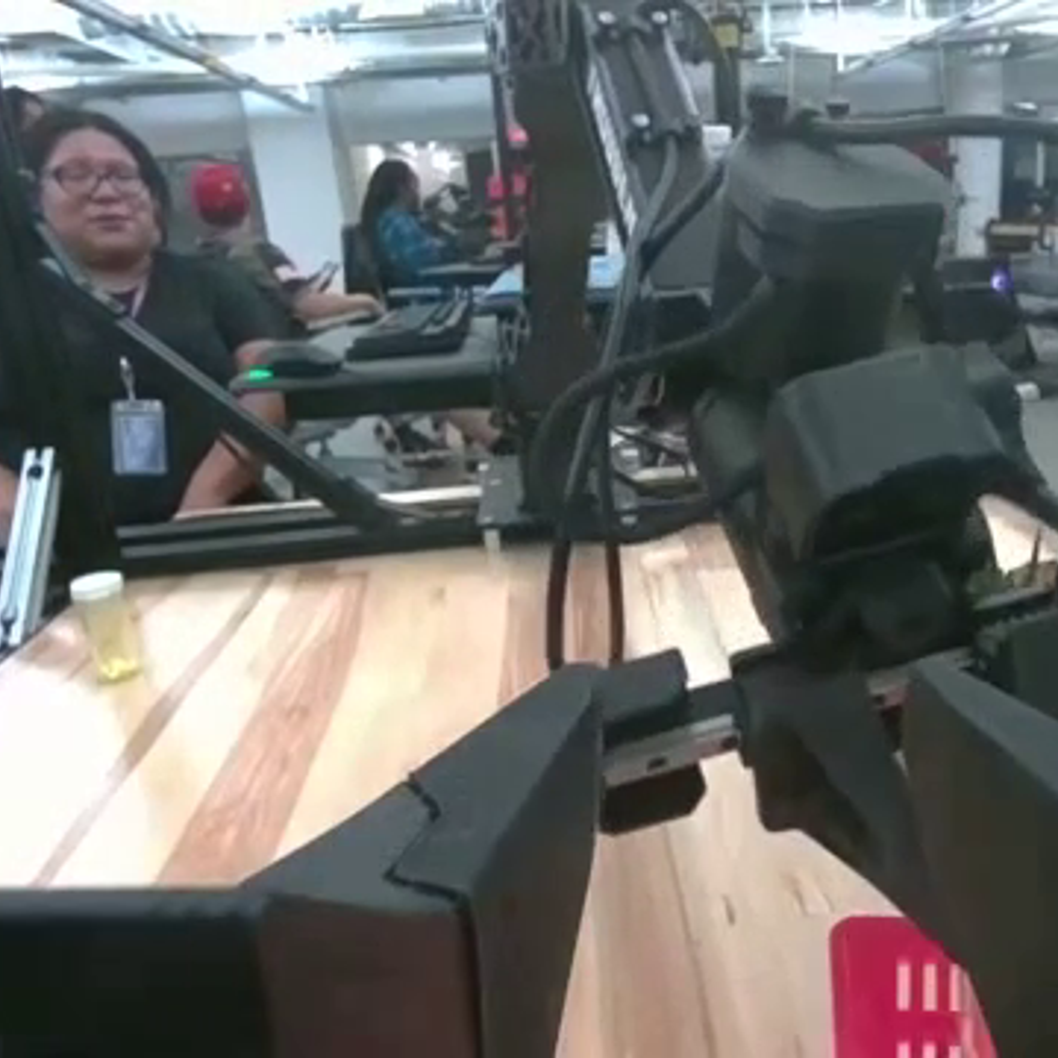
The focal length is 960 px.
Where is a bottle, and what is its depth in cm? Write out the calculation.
Location: (95, 589)
Edge pixels: (93, 575), (122, 677)
Size in the image = √((122 - 93)² + (677 - 575)²) = 106 px
Physical size ≈ 6.5 cm
Depth = focal length × physical size / size in the image = 960 × 6.5 / 106 = 58.9 cm
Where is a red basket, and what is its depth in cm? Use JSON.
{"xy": [906, 1012], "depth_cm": 25.7}
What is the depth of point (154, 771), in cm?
47.6
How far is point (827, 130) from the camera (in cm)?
26.4
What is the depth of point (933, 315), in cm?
26.7
